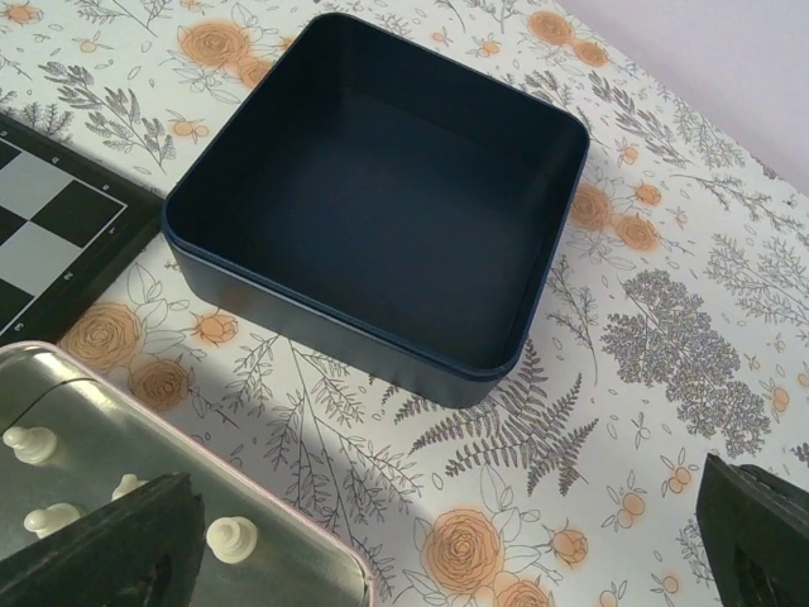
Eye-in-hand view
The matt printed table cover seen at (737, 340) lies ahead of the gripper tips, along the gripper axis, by 24.9cm.
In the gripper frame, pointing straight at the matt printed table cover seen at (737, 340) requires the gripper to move down.
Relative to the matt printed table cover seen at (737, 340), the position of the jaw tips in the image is lower.
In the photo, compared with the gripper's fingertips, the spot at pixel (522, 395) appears higher.
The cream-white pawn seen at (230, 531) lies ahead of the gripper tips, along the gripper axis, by 10.0cm.
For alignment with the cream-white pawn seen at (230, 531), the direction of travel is left.
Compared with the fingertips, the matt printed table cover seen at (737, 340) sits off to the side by 18.2cm right.
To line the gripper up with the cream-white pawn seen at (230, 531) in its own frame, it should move 10.3cm left and 12.1cm down.
